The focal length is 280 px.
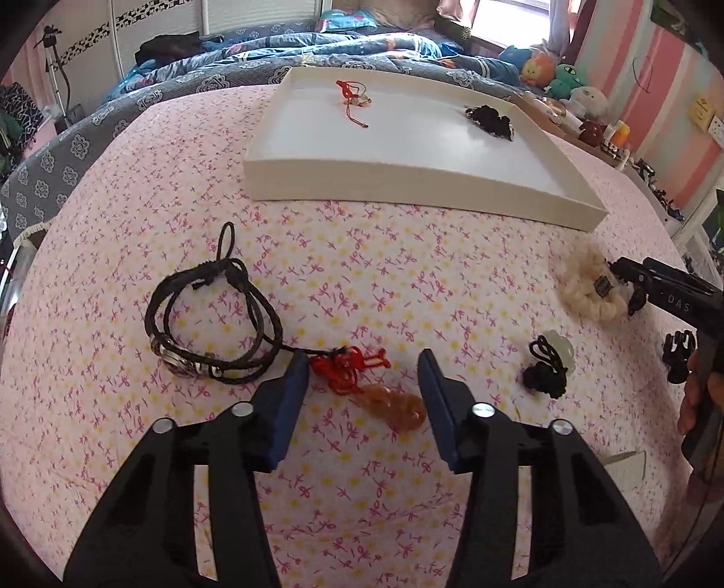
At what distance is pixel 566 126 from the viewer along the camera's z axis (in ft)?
1.478

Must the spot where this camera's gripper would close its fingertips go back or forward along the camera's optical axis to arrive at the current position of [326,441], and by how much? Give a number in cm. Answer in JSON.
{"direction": "back", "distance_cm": 2.0}

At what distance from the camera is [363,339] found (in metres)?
0.138

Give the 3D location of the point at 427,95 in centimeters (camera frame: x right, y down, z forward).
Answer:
(9.0, -26.5, 31.1)

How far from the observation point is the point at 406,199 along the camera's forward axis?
0.616 ft

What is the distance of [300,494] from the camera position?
0.095 metres

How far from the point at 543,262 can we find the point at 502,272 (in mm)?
49

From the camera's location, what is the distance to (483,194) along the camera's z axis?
18.3cm

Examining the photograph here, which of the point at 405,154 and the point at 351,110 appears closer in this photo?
the point at 405,154

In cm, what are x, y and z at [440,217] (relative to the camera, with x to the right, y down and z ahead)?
(5.6, -5.1, 19.1)

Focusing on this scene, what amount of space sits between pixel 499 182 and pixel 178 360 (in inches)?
8.75

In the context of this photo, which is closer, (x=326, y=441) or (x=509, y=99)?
(x=326, y=441)

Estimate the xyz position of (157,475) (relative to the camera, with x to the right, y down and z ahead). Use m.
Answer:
(-0.051, 0.047, 0.044)

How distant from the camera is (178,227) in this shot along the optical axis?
0.160 m

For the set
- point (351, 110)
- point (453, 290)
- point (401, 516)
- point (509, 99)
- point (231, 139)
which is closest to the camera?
point (401, 516)

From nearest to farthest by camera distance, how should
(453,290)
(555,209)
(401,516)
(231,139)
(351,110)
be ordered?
(401,516) < (453,290) < (555,209) < (231,139) < (351,110)

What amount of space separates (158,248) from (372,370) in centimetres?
15.5

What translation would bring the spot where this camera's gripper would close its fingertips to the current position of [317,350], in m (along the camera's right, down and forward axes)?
(-0.021, -0.005, 0.001)

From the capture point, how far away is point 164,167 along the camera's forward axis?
0.634 feet

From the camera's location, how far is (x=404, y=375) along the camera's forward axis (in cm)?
13.0

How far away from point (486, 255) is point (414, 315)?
7.4cm

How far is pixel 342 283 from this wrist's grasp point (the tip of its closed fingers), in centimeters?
4.5

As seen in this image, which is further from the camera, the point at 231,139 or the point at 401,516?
the point at 231,139

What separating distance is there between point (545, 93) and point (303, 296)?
4.461ft

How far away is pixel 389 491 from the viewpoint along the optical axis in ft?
0.329

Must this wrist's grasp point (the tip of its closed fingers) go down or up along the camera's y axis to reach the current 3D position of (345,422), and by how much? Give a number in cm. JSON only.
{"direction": "down", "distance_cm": 2.6}
